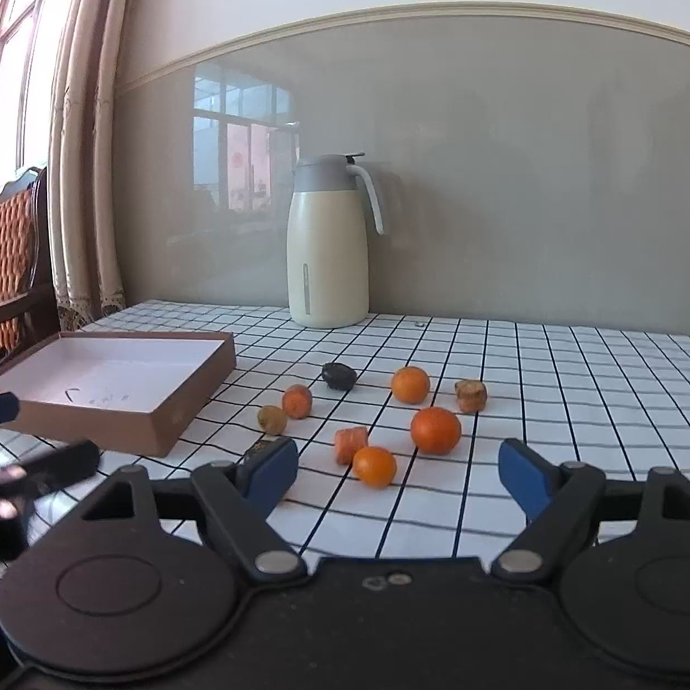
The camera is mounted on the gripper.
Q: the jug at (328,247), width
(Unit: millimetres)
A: 127 millimetres
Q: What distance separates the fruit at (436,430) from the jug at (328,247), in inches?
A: 14.7 inches
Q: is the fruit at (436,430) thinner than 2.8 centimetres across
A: no
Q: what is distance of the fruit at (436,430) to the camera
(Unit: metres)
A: 0.328 metres
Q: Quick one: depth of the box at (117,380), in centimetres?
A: 44.4 centimetres
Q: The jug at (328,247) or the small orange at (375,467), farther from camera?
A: the jug
